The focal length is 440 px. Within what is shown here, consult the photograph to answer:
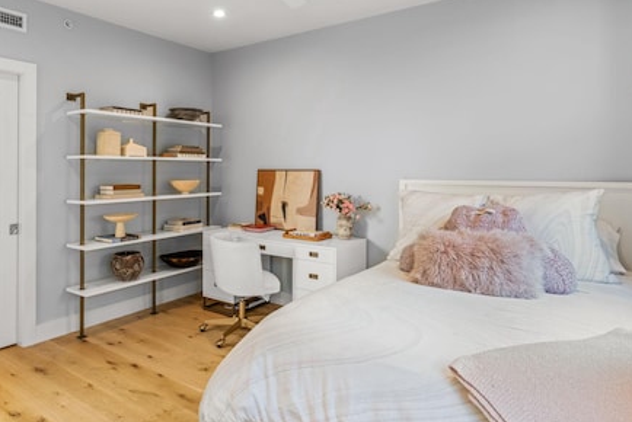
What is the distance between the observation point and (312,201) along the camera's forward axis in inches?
161

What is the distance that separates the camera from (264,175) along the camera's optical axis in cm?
438

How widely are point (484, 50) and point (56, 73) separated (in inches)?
130

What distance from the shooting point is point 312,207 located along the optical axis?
4100 millimetres

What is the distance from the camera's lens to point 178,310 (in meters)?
4.13

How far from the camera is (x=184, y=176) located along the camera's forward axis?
442 cm

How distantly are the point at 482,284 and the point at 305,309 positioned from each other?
92cm

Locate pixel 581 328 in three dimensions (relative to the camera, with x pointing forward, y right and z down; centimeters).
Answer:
(182, 101, 44)

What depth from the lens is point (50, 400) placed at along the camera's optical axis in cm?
249

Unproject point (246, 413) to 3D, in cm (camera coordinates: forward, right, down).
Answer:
(157, -25, 70)

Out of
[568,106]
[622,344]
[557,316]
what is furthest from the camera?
[568,106]

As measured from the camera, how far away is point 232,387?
1.63 meters

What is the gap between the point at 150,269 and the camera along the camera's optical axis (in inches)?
162

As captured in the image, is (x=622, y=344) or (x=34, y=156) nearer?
(x=622, y=344)

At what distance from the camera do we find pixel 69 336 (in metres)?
3.43

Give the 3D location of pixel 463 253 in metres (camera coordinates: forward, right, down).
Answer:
(2.33, 0.74, 0.21)

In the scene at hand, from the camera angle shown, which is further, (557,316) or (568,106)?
(568,106)

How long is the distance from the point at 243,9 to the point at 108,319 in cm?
292

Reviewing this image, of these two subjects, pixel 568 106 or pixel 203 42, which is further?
pixel 203 42

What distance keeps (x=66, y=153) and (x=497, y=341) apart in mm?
3320

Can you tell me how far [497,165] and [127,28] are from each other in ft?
11.0

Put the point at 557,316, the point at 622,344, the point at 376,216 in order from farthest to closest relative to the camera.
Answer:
the point at 376,216
the point at 557,316
the point at 622,344

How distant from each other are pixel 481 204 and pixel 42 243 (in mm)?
3215
